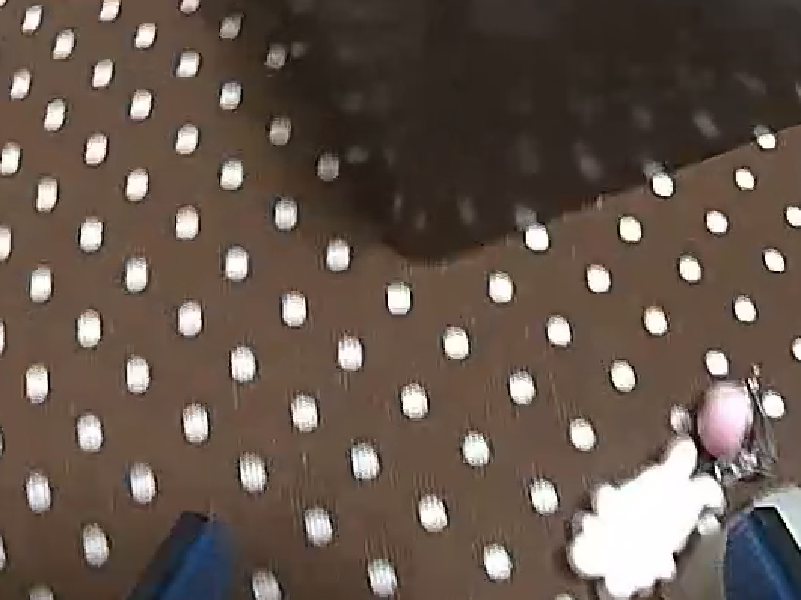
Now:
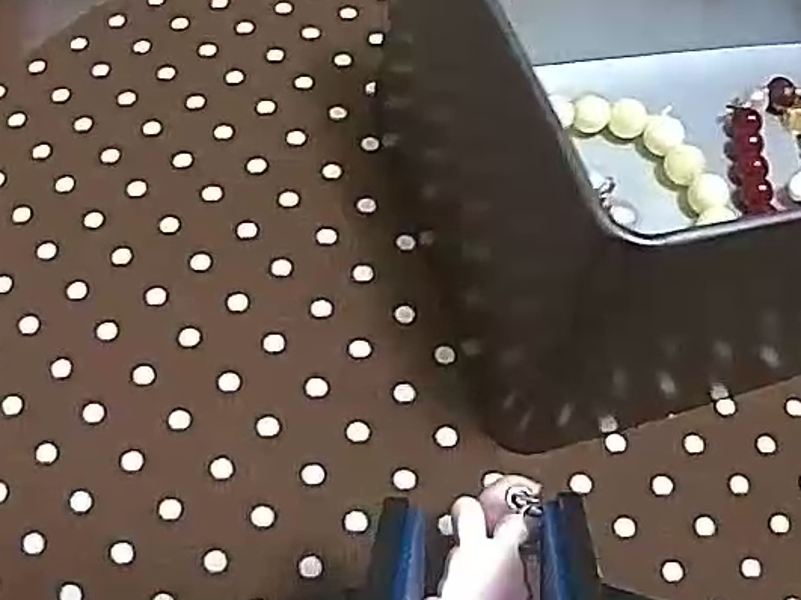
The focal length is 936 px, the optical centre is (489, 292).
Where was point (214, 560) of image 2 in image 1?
[90, 435]
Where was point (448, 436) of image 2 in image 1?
[341, 255]
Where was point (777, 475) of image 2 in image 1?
[734, 256]
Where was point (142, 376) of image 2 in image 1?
[1, 247]
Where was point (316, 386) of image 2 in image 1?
[186, 223]
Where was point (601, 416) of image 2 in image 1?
[513, 207]
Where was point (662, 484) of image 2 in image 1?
[599, 279]
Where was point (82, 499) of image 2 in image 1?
out of view
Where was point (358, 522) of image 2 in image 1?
[245, 365]
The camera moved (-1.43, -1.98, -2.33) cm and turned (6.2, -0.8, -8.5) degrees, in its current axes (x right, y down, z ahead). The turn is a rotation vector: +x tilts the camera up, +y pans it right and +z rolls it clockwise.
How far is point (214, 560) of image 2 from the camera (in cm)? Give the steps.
Match in image 1: (90, 435)
Lens distortion: too large to triangulate
Depth ≈ 15.3 cm
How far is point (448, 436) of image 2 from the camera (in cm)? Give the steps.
Match in image 1: (341, 255)
Lens distortion: small
With the camera's turn undone = (341, 255) rotated by (-6.2, 0.8, 8.5) degrees = (354, 336)
Parallax in y = 336 − 436 = -100 px
Pixels from centre = 336 − 292 = 44 px
Depth = (focal length × move down − pixels from centre × move ahead) / parallax = (936 × (-1.98) − 44 × (-2.33)) / (-100) = (-1853.28 − (-102.52)) / (-100) = -1750.76 / (-100) = 17.5 cm
